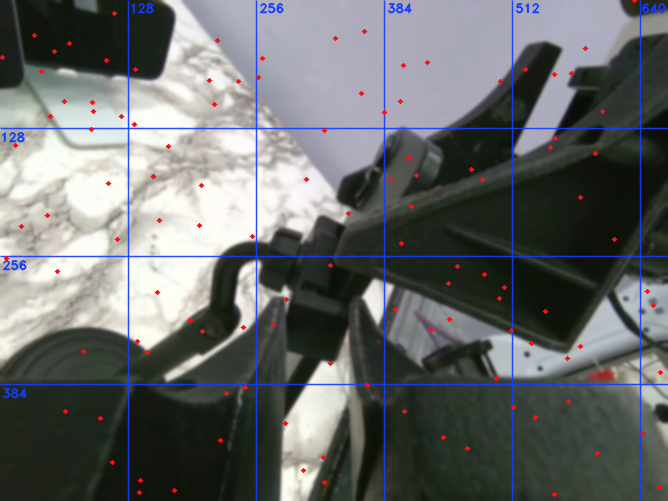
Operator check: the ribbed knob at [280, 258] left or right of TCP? Left
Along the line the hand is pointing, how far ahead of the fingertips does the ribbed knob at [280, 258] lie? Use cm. Approx. 2.7 centimetres
